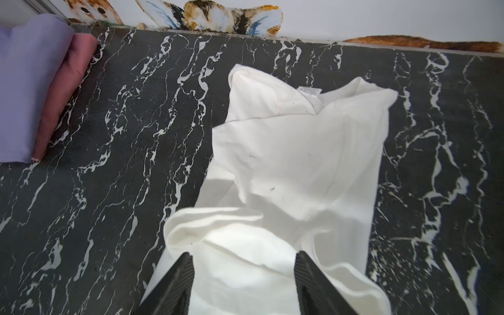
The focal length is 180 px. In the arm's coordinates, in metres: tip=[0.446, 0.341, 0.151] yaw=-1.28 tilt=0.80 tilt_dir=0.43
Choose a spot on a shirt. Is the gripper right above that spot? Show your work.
Shirt: pixel (300, 150)
Going straight down, the gripper lands at: (260, 239)
Offset right in the picture ≈ 0.058 m
Offset up in the picture ≈ 0.107 m
Picture right, in the arm's axes = (cos(yaw), sin(yaw)) = (cos(-1.28), sin(-1.28)) = (0.287, -0.958)
Picture up, in the arm's axes = (-sin(yaw), cos(yaw)) = (0.958, 0.287)
Move = offset right · picture right + offset up · picture up = 0.058 · (0.287, -0.958) + 0.107 · (0.958, 0.287) = (0.119, -0.025) m
Goal = tip + move = (0.446, 0.341) + (0.119, -0.025) = (0.565, 0.316) m
Distance to move = √(0.119² + (-0.025)²) = 0.122 m
Lined up (within 0.02 m)? 0.122 ≥ 0.02, so no
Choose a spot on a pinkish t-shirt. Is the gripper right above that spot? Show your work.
Pinkish t-shirt: pixel (68, 90)
Going straight down, the gripper lands at: (260, 239)
Offset right in the picture ≈ -0.353 m
Offset up in the picture ≈ 0.234 m
Picture right, in the arm's axes = (cos(yaw), sin(yaw)) = (cos(-1.28), sin(-1.28)) = (0.287, -0.958)
Picture up, in the arm's axes = (-sin(yaw), cos(yaw)) = (0.958, 0.287)
Move = offset right · picture right + offset up · picture up = -0.353 · (0.287, -0.958) + 0.234 · (0.958, 0.287) = (0.123, 0.405) m
Goal = tip + move = (0.446, 0.341) + (0.123, 0.405) = (0.569, 0.746) m
Distance to move = √(0.123² + 0.405²) = 0.423 m
Lined up (within 0.02 m)? 0.423 ≥ 0.02, so no
